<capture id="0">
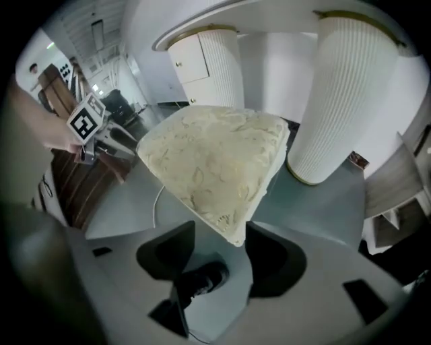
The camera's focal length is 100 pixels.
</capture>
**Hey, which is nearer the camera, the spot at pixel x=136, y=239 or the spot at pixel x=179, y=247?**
the spot at pixel x=136, y=239

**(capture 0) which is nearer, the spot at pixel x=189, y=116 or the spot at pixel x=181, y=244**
the spot at pixel x=181, y=244

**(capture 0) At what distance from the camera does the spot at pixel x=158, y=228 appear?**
approx. 0.073 m

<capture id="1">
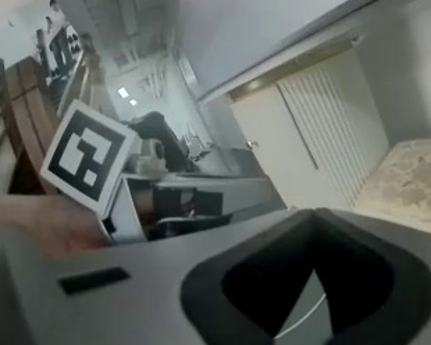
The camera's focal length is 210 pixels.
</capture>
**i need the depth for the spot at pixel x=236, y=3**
approx. 1.159 m

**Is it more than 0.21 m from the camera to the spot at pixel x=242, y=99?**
yep

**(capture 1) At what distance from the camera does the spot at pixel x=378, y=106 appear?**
approx. 0.626 m

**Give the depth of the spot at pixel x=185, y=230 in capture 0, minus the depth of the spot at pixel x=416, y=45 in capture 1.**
-0.267 m

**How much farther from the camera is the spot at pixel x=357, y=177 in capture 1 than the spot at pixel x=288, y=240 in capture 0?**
0.377 m

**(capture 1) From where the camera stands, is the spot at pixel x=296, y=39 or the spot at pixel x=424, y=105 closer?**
the spot at pixel x=296, y=39

